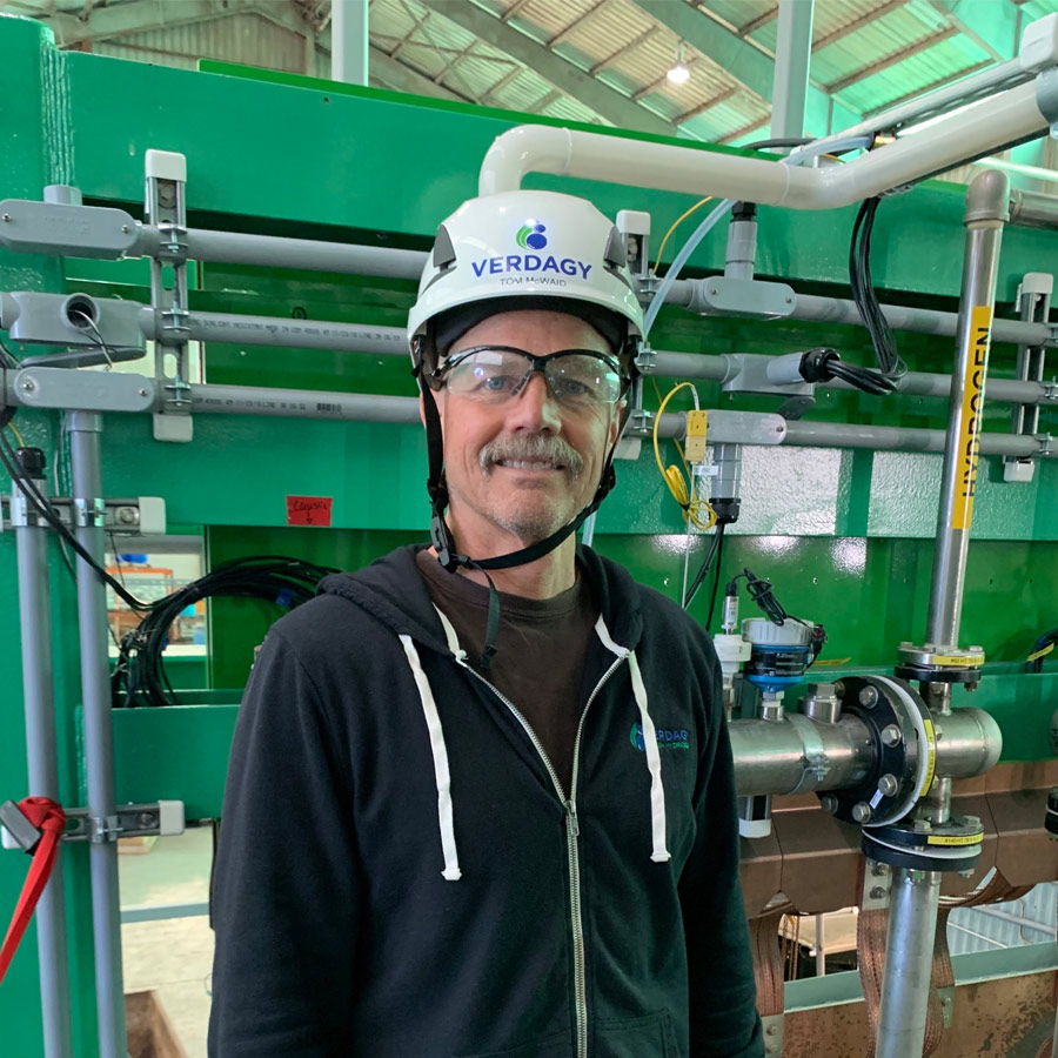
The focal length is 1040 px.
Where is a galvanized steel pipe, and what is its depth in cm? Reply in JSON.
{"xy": [965, 406], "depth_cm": 159.5}
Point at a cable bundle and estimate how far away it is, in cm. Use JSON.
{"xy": [162, 614], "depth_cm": 146.6}
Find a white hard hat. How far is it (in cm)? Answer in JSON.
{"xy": [528, 263], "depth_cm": 111.8}
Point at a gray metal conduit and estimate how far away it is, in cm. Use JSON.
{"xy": [859, 436], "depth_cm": 167.7}
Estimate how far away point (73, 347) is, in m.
1.32
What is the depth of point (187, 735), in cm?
140.3
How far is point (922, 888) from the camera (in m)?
1.60
